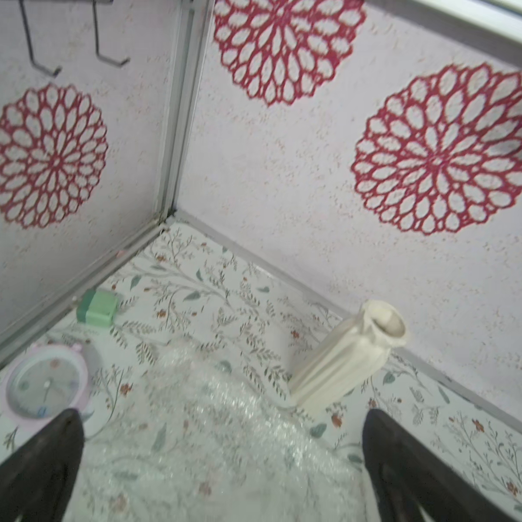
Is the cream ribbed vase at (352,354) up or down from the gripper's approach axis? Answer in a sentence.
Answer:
In the gripper's own frame, pointing straight at the cream ribbed vase at (352,354) requires the gripper to move down.
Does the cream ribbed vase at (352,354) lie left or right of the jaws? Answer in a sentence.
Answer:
The lateral correction needed for the cream ribbed vase at (352,354) is to the right.
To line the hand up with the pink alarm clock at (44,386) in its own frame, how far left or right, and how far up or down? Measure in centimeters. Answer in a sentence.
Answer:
Aligning the claw with the pink alarm clock at (44,386) in the tool frame takes 19.5 cm to the left and 17.0 cm down.
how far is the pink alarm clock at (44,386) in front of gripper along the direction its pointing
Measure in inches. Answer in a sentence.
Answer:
To be level with the pink alarm clock at (44,386), the gripper must still advance 6.3 in.
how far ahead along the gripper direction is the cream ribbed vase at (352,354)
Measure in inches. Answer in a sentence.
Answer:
The gripper's remaining advance to be level with the cream ribbed vase at (352,354) is 6.7 in.
